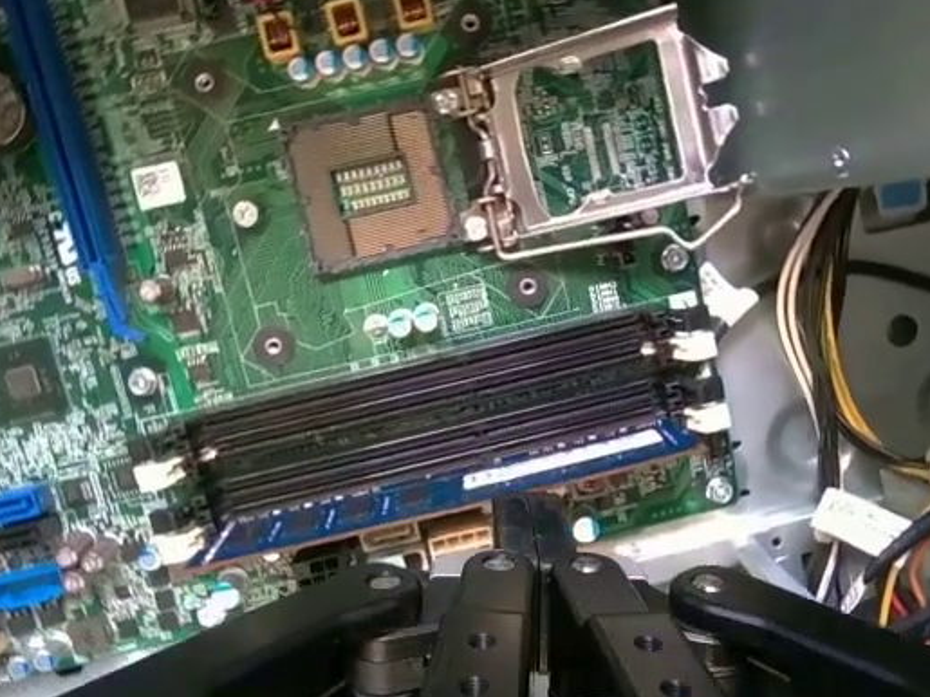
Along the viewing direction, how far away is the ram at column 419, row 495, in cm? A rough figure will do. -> I'd estimate 19 centimetres.
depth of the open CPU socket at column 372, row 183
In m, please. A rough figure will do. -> Its depth is about 0.20 metres.
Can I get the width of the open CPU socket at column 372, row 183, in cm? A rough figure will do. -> 4 centimetres or so.
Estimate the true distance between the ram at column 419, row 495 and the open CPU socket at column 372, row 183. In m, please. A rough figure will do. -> It's about 0.09 metres.
